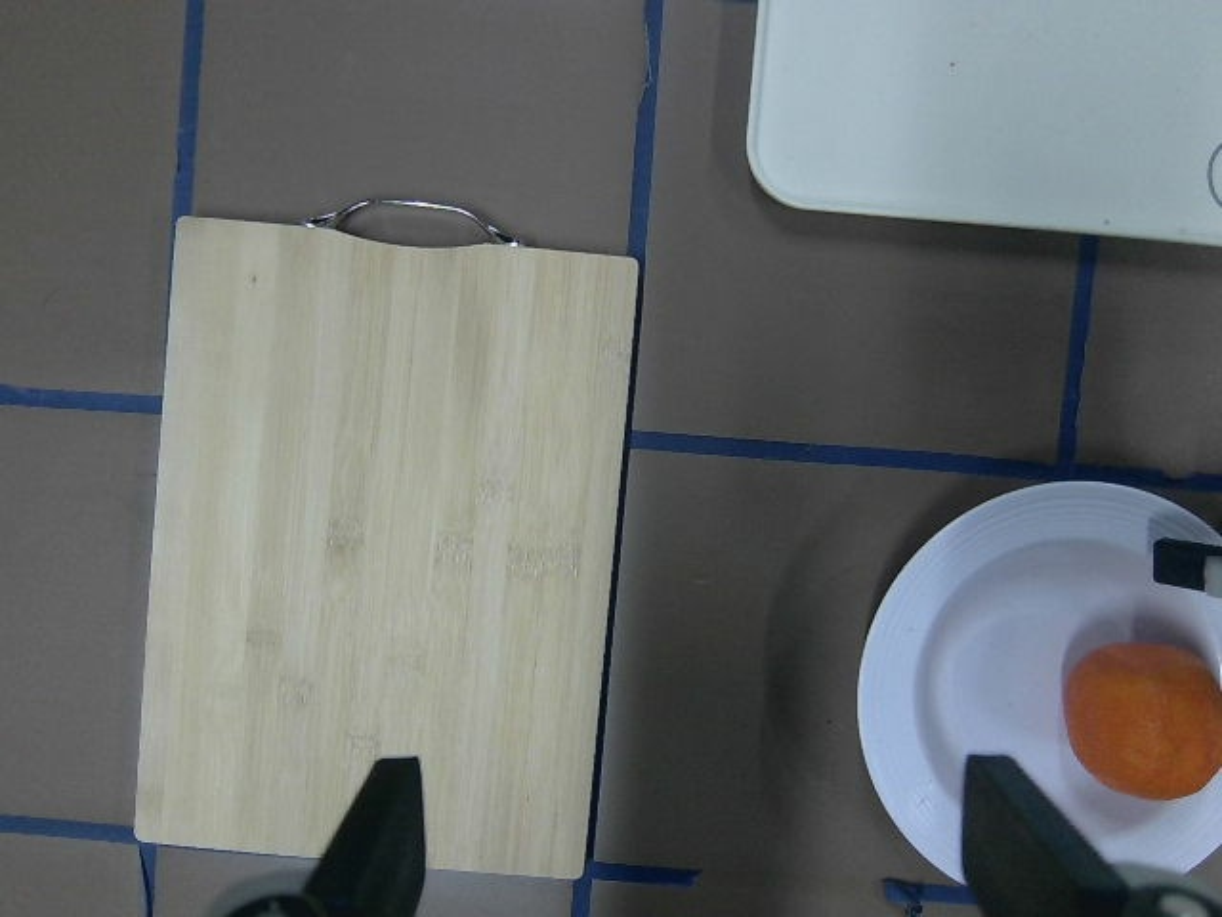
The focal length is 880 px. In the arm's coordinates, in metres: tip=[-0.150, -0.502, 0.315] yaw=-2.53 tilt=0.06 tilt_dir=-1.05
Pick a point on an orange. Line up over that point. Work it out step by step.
Orange: at (1142, 702)
Going straight down, the gripper lands at: (636, 541)
Gap right in the picture ~ 0.243 m
Gap up in the picture ~ -0.074 m
Picture right, in the arm's axes = (cos(yaw), sin(yaw)) = (cos(-2.53), sin(-2.53)) = (-0.819, -0.574)
Picture up, in the arm's axes = (-sin(yaw), cos(yaw)) = (0.574, -0.819)
Move = gap right * picture right + gap up * picture up = 0.243 * (-0.819, -0.574) + (-0.074) * (0.574, -0.819) = (-0.241, -0.079) m
Goal = tip + move = (-0.150, -0.502) + (-0.241, -0.079) = (-0.391, -0.581) m
Length of the move = sqrt((-0.241)**2 + (-0.079)**2) = 0.254 m
Lined up before the move (within 0.02 m)? 0.254 >= 0.02, so no
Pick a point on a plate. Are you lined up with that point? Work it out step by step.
Plate: at (1033, 581)
Going straight down, the gripper lands at: (636, 541)
Gap right in the picture ~ 0.212 m
Gap up in the picture ~ -0.023 m
Picture right, in the arm's axes = (cos(yaw), sin(yaw)) = (cos(-2.53), sin(-2.53)) = (-0.819, -0.574)
Picture up, in the arm's axes = (-sin(yaw), cos(yaw)) = (0.574, -0.819)
Move = gap right * picture right + gap up * picture up = 0.212 * (-0.819, -0.574) + (-0.023) * (0.574, -0.819) = (-0.187, -0.103) m
Goal = tip + move = (-0.150, -0.502) + (-0.187, -0.103) = (-0.337, -0.605) m
Length of the move = sqrt((-0.187)**2 + (-0.103)**2) = 0.213 m
Lined up (within 0.02 m)? 0.213 >= 0.02, so no
